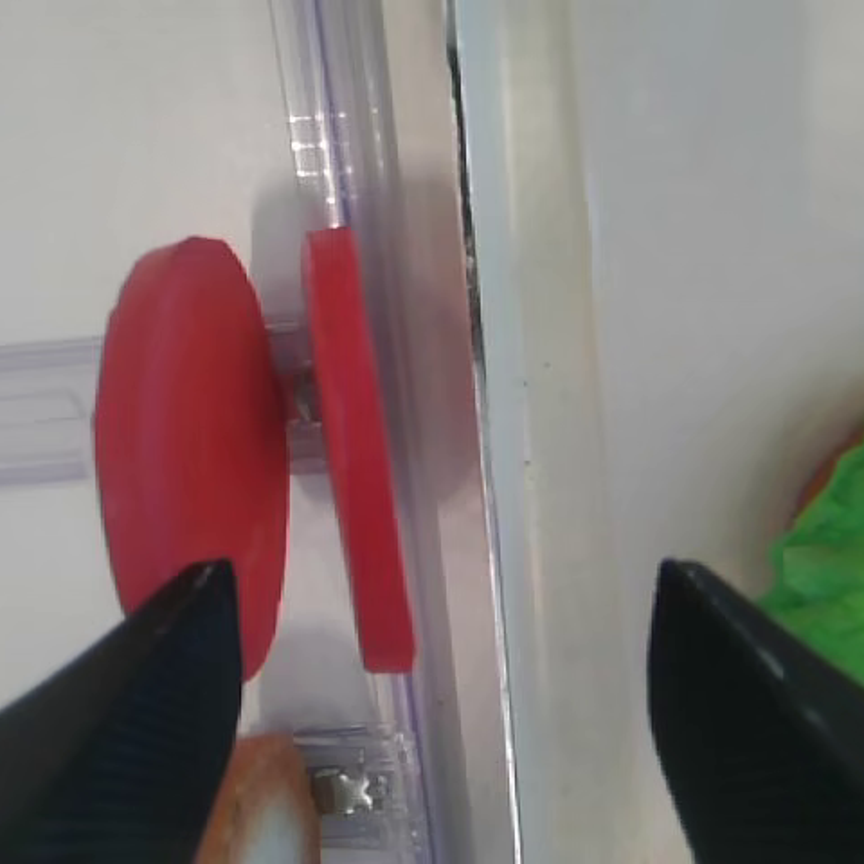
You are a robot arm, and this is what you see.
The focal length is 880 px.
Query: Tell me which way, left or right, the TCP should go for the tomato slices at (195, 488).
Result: Left.
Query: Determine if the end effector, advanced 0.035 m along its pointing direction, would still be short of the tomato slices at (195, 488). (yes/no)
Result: no
